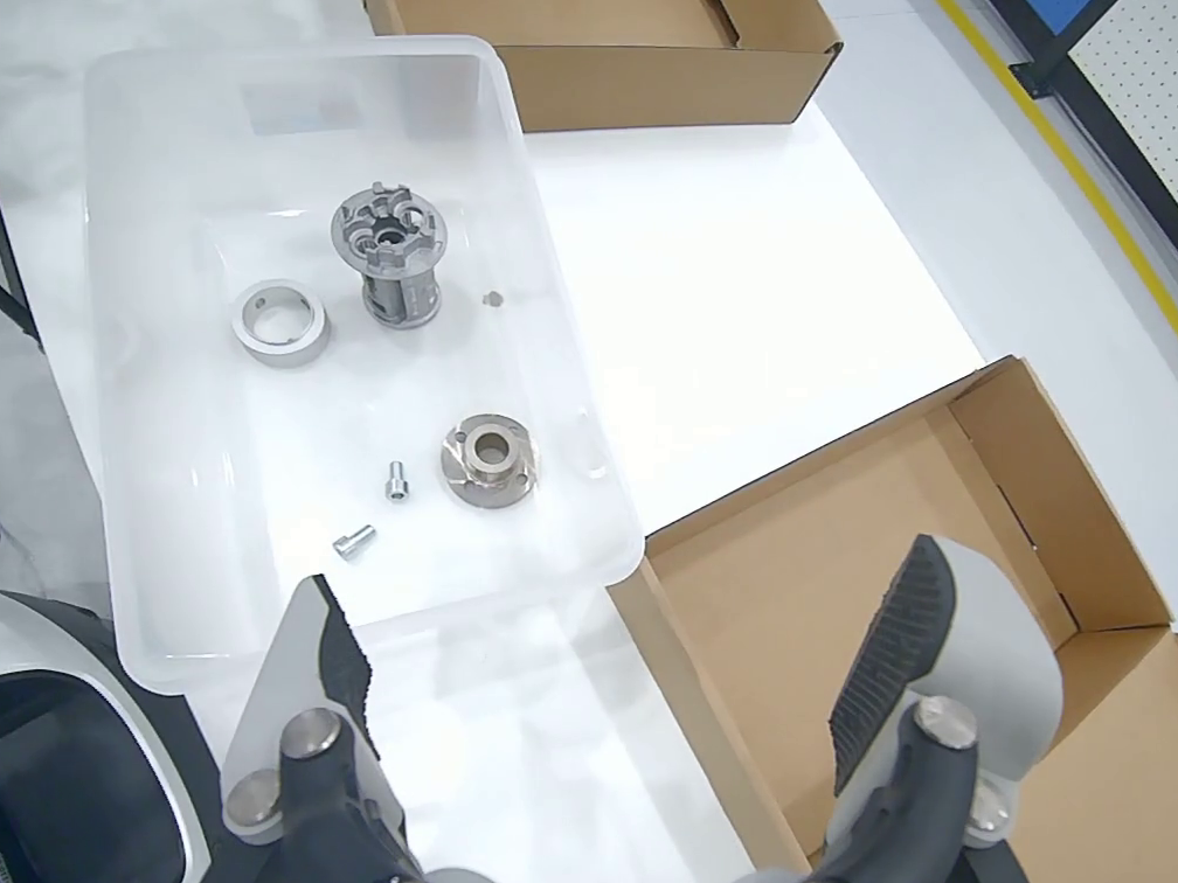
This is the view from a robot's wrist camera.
Operator: How far away does the flanged metal bushing at (388, 234) sit from the point where this was shot? In cm, please. Return JSON.
Robot: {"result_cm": 28.0}
Operator: Determine the physical width of the flanged metal bushing at (388, 234). In cm, please. Return JSON.
Robot: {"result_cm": 4.8}
